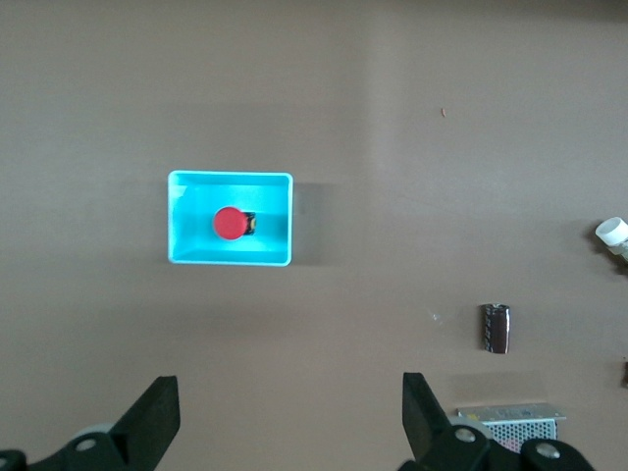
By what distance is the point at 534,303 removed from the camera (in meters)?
0.52

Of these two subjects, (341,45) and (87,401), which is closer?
(341,45)

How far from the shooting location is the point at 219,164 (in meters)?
0.51

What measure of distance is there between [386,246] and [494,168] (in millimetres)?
178

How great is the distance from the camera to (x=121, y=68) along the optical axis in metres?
0.50

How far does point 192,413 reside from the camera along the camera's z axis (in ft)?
1.74

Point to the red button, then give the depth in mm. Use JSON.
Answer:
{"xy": [229, 224], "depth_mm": 433}

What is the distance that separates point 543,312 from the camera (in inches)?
20.42

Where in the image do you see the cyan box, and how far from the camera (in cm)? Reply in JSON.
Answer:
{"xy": [230, 177], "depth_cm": 46.4}

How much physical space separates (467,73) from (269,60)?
0.859ft

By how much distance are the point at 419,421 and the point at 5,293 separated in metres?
0.61

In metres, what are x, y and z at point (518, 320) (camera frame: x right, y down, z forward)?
(0.277, 0.111, 0.520)

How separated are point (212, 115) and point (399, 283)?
1.107 ft

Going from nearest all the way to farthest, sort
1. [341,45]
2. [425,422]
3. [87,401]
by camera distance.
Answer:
[425,422], [341,45], [87,401]

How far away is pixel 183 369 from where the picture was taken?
0.53 meters

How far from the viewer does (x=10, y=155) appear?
510 mm

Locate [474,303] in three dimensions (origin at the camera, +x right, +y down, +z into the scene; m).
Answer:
(0.215, 0.088, 0.519)

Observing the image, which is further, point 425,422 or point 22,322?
point 22,322

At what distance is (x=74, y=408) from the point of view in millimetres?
531
